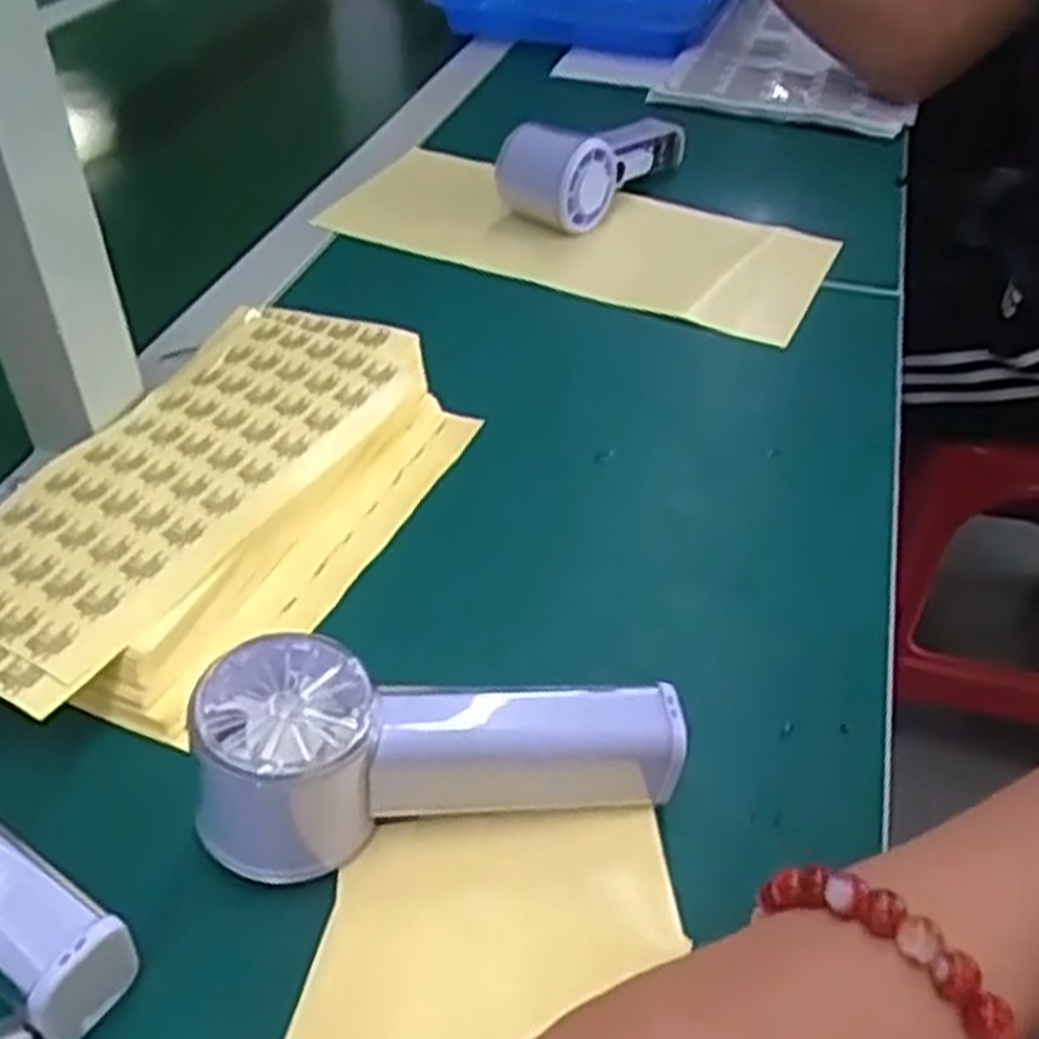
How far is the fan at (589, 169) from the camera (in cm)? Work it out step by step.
Edges: (494, 167), (682, 159)
Real size: about 12.7 cm
Size in the image = sqrt((682 - 494)^2 + (167 - 159)^2) = 188 px
Focal length: about 1040 px
Distance = focal length * real size / size in the image = 1040 * 12.7 / 188 = 70.3 cm
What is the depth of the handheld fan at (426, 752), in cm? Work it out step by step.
Edges: (196, 768), (684, 723)
Real size: about 15.5 cm
Size in the image = sqrt((684 - 196)^2 + (768 - 723)^2) = 490 px
Distance = focal length * real size / size in the image = 1040 * 15.5 / 490 = 32.9 cm
